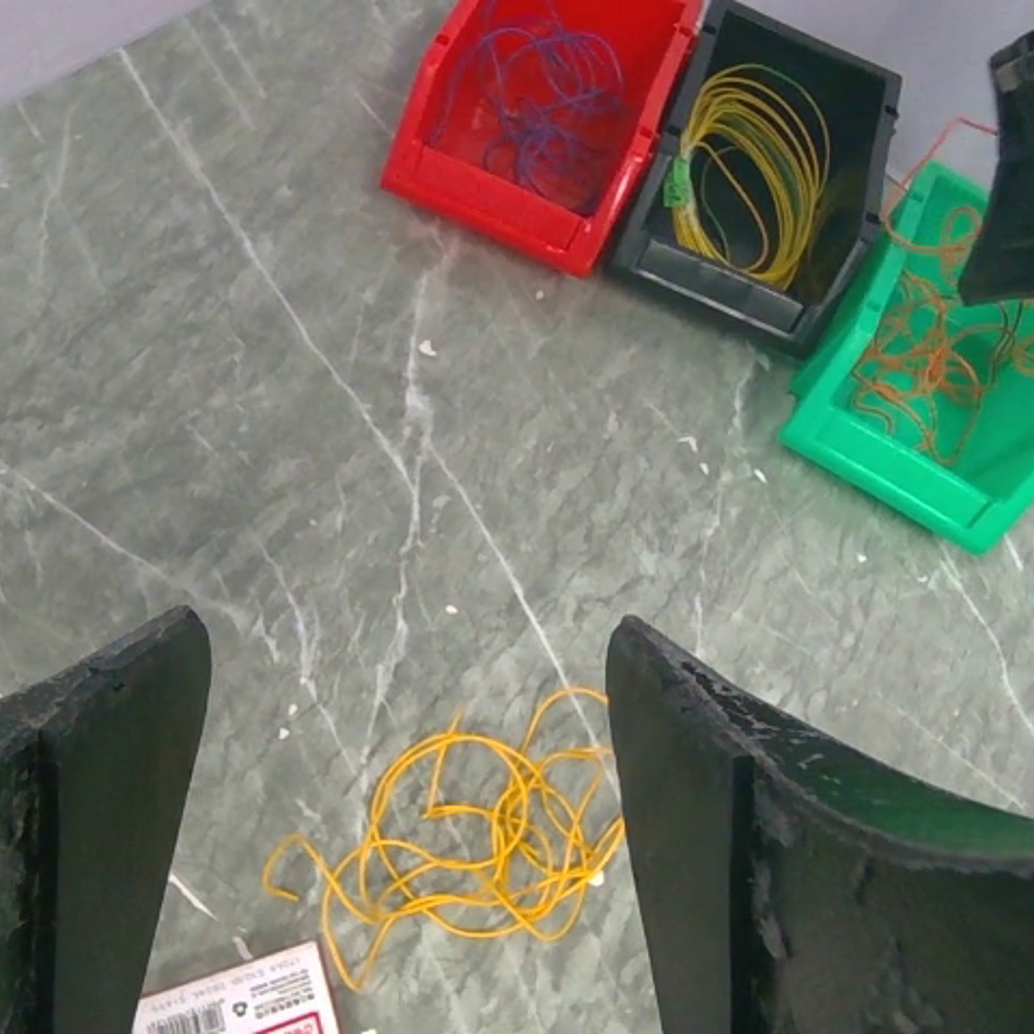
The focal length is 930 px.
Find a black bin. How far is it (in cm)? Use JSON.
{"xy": [854, 87], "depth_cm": 53.7}
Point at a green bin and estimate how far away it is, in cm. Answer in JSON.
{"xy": [961, 490], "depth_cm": 45.9}
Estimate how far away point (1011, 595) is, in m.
0.50
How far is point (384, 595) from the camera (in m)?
0.42
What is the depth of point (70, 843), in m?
0.09
